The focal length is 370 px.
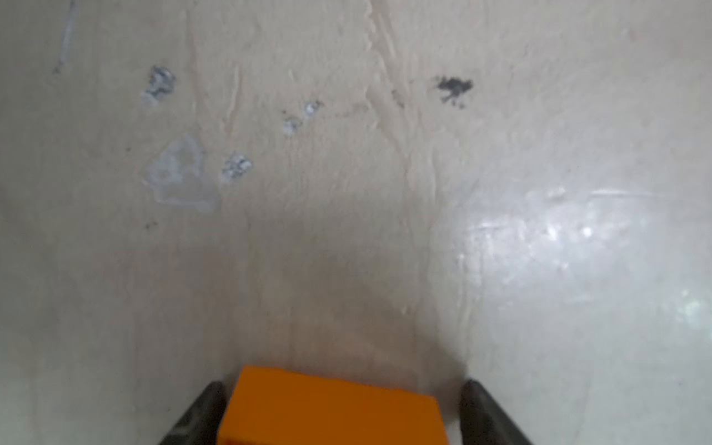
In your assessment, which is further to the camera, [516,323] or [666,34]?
[516,323]

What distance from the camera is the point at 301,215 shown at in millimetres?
87

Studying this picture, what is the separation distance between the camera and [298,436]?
0.080m

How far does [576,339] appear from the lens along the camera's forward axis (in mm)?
98

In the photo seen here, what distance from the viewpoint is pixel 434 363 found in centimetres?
10.0

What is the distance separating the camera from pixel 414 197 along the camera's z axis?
0.086 m

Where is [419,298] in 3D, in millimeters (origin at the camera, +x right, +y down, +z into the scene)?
(15, 17, 94)

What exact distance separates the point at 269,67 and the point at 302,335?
0.200ft

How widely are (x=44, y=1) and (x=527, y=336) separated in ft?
0.430

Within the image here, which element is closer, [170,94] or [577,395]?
[170,94]

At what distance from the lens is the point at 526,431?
0.107 meters

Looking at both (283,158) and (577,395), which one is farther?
(577,395)

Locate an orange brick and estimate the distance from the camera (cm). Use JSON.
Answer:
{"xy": [332, 416], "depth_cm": 8.6}

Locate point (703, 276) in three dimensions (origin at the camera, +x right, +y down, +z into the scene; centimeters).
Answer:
(8.2, 1.2, 9.3)

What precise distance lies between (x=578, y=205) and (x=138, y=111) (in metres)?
0.101

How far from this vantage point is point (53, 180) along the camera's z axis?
8.3 centimetres

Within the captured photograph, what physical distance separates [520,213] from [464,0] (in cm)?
4.6

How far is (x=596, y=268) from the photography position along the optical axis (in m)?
0.092
